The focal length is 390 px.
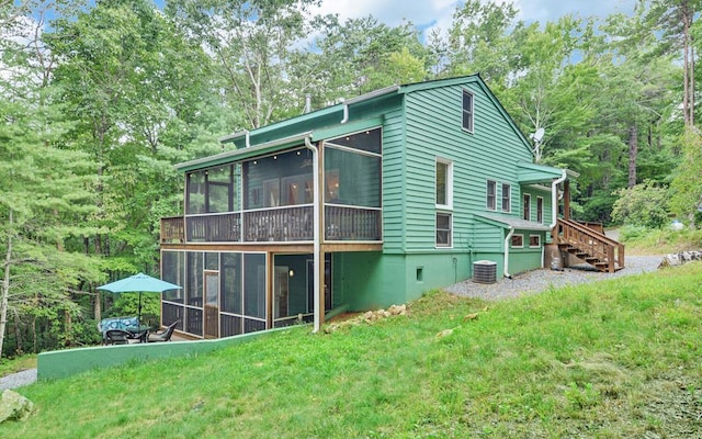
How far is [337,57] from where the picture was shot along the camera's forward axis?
79.4 ft

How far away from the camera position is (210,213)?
1247cm

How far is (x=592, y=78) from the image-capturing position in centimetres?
2414

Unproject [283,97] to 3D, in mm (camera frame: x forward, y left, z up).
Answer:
(24438, 4181, 7580)

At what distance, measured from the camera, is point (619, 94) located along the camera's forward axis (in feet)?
88.6

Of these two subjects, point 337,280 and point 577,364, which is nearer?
point 577,364

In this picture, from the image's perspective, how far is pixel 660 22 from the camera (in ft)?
79.2

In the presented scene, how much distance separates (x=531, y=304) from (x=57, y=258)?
13.9m

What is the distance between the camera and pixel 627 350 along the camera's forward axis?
438 centimetres

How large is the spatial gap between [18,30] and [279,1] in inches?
468

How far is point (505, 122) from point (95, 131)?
16973 mm

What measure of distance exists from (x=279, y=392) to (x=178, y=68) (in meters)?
17.3

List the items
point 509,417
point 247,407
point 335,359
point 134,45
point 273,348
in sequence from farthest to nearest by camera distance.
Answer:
point 134,45 → point 273,348 → point 335,359 → point 247,407 → point 509,417

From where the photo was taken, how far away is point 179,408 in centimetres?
554

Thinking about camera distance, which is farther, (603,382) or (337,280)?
(337,280)

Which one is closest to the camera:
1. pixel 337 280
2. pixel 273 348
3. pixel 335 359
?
pixel 335 359

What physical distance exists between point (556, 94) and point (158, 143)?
22.2m

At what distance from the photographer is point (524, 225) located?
12.5 meters

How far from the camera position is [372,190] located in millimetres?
10609

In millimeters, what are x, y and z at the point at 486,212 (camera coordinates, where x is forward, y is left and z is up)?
(13531, -4649, 245)

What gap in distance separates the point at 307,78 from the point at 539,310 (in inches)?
831

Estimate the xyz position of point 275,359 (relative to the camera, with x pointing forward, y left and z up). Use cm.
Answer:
(682, 130, -242)

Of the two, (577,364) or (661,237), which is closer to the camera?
(577,364)
